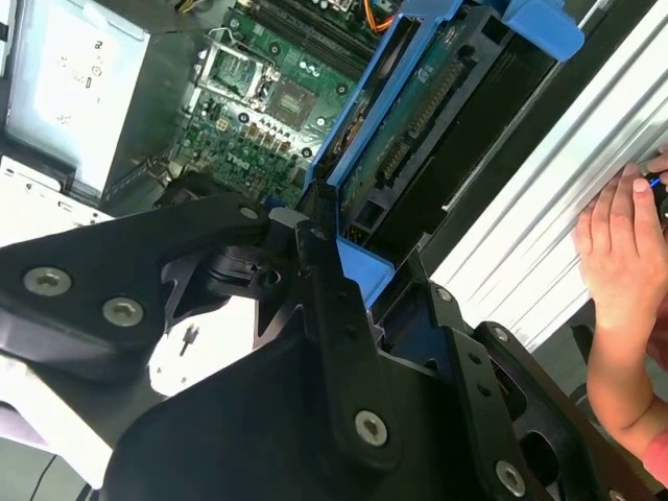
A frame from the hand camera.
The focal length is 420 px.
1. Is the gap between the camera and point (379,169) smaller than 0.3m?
Yep
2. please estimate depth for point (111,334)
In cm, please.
6.3cm, roughly.
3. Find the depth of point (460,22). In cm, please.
Point (460,22) sits about 11.2cm away.
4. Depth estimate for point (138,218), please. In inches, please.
Somewhere near 3.5in.
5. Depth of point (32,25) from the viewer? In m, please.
Looks like 0.269m.
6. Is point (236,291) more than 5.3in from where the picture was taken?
Nope
